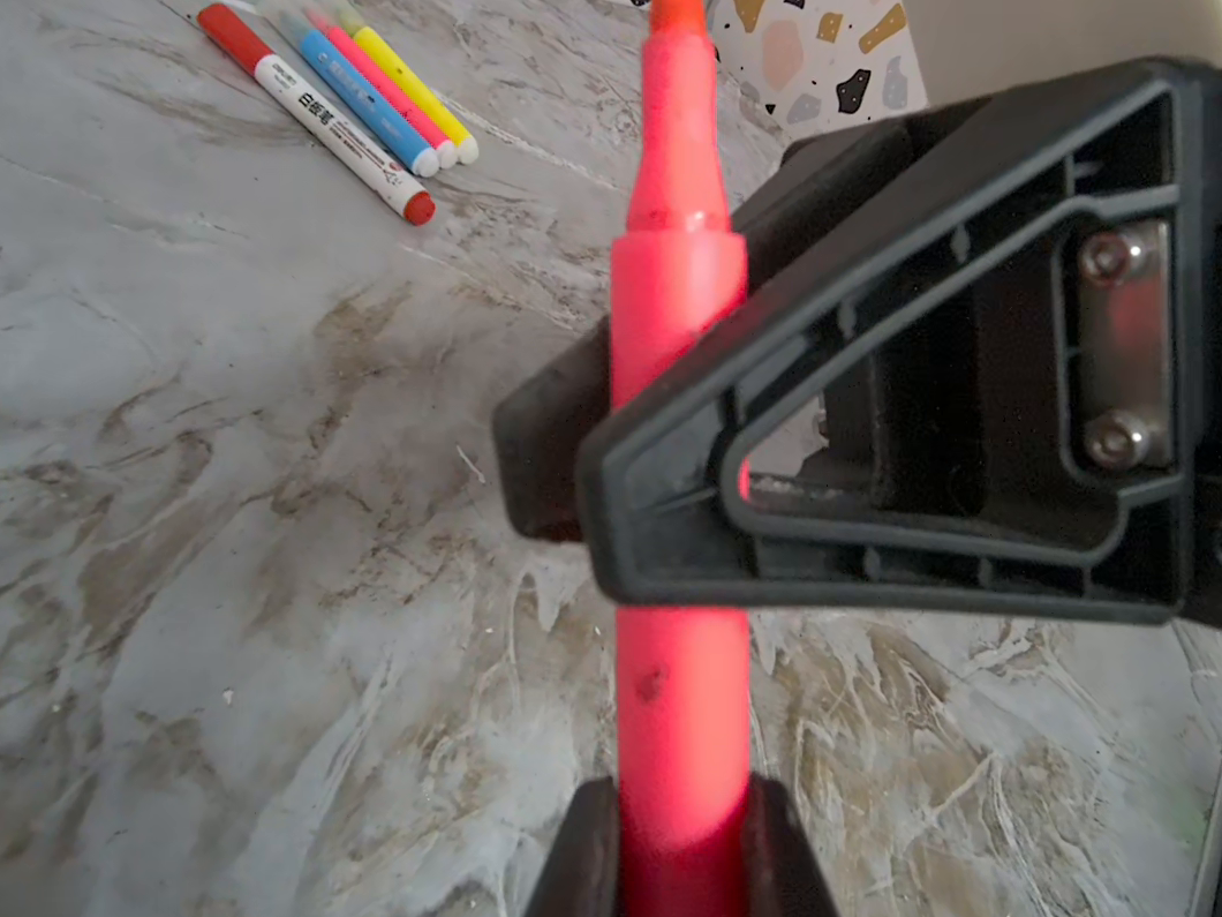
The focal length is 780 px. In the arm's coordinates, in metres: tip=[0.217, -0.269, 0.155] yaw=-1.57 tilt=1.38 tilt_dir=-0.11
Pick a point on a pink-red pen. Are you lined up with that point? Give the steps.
Pink-red pen: pixel (678, 718)
Where the gripper would land if it went straight down: (689, 842)
Gap right in the image ≈ -0.010 m
Gap up in the image ≈ 0.004 m
Image right, in the arm's axes = (cos(yaw), sin(yaw)) = (cos(-1.57), sin(-1.57)) = (0.001, -1.000)
Image up, in the arm's axes = (-sin(yaw), cos(yaw)) = (1.000, 0.001)
Move = gap right × image right + gap up × image up = -0.010 × (0.001, -1.000) + 0.004 × (1.000, 0.001) = (0.004, 0.010) m
New position = tip + move = (0.217, -0.269) + (0.004, 0.010) = (0.221, -0.259) m
Length of the move = √(0.004² + 0.010²) = 0.011 m
Lined up (within 0.02 m)? 0.011 < 0.02, so yes
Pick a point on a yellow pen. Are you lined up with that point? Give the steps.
Yellow pen: pixel (414, 91)
Where the gripper would land if it went straight down: (689, 842)
Gap right in the image ≈ -0.100 m
Gap up in the image ≈ 0.386 m
Image right, in the arm's axes = (cos(yaw), sin(yaw)) = (cos(-1.57), sin(-1.57)) = (0.001, -1.000)
Image up, in the arm's axes = (-sin(yaw), cos(yaw)) = (1.000, 0.001)
Move = gap right × image right + gap up × image up = -0.100 × (0.001, -1.000) + 0.386 × (1.000, 0.001) = (0.386, 0.100) m
New position = tip + move = (0.217, -0.269) + (0.386, 0.100) = (0.603, -0.169) m
Length of the move = √(0.386² + 0.100²) = 0.399 m
Lined up (within 0.02 m)? 0.399 ≥ 0.02, so no
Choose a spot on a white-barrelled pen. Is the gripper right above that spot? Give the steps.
White-barrelled pen: pixel (318, 117)
Where the gripper would land if it went straight down: (689, 842)
Gap right in the image ≈ -0.128 m
Gap up in the image ≈ 0.324 m
Image right, in the arm's axes = (cos(yaw), sin(yaw)) = (cos(-1.57), sin(-1.57)) = (0.001, -1.000)
Image up, in the arm's axes = (-sin(yaw), cos(yaw)) = (1.000, 0.001)
Move = gap right × image right + gap up × image up = -0.128 × (0.001, -1.000) + 0.324 × (1.000, 0.001) = (0.324, 0.128) m
New position = tip + move = (0.217, -0.269) + (0.324, 0.128) = (0.541, -0.141) m
Length of the move = √(0.324² + 0.128²) = 0.348 m
Lined up (within 0.02 m)? 0.348 ≥ 0.02, so no
